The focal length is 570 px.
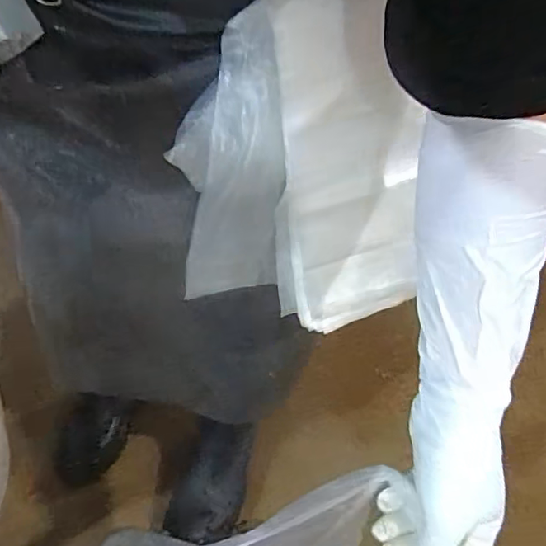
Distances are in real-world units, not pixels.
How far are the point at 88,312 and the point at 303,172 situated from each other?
1.108 feet

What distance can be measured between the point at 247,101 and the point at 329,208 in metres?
0.108

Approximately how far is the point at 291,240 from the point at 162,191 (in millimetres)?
133

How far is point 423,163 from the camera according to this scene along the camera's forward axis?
362 mm

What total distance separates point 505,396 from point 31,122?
0.449 metres

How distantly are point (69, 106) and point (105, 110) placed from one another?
0.031 metres

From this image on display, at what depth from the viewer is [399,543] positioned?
38.9 cm

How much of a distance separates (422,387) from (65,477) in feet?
2.128

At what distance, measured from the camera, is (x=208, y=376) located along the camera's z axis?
68.4 centimetres

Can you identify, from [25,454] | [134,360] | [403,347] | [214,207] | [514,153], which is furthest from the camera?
[403,347]

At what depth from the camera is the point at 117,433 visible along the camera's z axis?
0.880 m

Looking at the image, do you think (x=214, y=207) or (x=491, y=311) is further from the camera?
(x=214, y=207)

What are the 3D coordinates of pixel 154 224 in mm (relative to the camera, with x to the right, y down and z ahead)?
(-115, -47, 559)

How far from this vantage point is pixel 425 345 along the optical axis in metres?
0.363

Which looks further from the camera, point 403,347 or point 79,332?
point 403,347

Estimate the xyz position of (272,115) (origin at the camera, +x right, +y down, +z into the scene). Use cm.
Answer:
(0.0, -11.7, 42.3)

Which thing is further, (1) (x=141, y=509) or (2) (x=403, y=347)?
(2) (x=403, y=347)

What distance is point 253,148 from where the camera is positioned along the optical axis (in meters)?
0.427

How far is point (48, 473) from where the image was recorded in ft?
2.714

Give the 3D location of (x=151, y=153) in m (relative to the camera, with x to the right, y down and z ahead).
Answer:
(-0.107, -0.106, 0.507)

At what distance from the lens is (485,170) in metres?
0.323

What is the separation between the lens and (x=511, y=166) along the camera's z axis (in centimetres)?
31.5

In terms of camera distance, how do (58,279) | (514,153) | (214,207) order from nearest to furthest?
1. (514,153)
2. (214,207)
3. (58,279)
